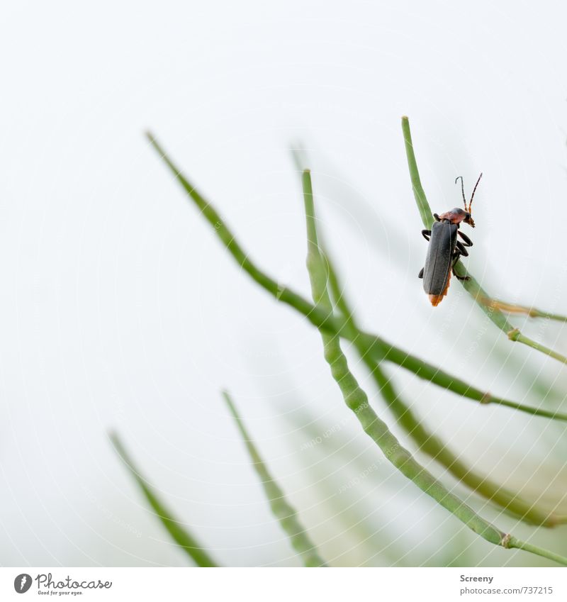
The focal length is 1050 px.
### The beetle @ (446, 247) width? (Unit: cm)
0.5

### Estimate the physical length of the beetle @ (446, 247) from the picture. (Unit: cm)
1.3

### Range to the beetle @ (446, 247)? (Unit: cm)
10.2

